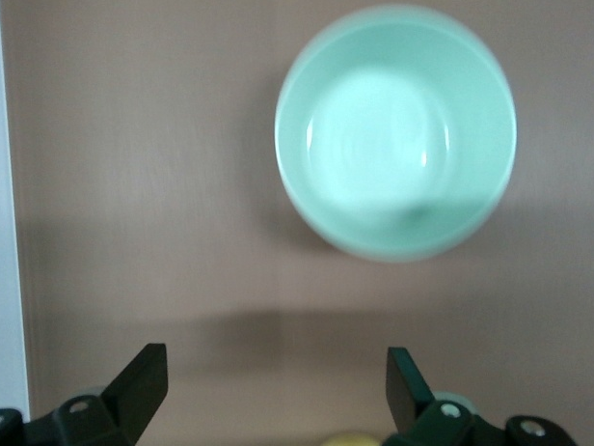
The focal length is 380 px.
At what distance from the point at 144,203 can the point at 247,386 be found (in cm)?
13.1

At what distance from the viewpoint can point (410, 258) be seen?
23.0cm

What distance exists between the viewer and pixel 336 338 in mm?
232

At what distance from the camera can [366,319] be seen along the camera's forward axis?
0.231m

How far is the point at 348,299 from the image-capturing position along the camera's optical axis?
23.1cm

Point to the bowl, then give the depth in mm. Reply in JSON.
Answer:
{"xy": [394, 130], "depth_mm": 224}

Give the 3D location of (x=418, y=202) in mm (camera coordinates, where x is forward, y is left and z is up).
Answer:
(226, -74, 13)

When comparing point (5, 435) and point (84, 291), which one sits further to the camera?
point (84, 291)

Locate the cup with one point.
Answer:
(348,442)

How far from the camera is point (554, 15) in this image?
0.729 ft

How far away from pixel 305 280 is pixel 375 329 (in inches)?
2.12

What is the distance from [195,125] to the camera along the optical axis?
8.88 inches

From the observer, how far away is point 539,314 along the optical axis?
23.1cm

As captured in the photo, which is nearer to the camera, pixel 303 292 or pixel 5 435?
pixel 5 435

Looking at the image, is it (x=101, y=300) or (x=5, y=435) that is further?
(x=101, y=300)

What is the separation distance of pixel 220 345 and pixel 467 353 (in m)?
0.155

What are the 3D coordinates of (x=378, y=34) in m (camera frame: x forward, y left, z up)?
(0.201, -0.044, 0.102)

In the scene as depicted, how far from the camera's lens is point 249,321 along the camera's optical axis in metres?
0.232

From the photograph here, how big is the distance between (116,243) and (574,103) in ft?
0.961
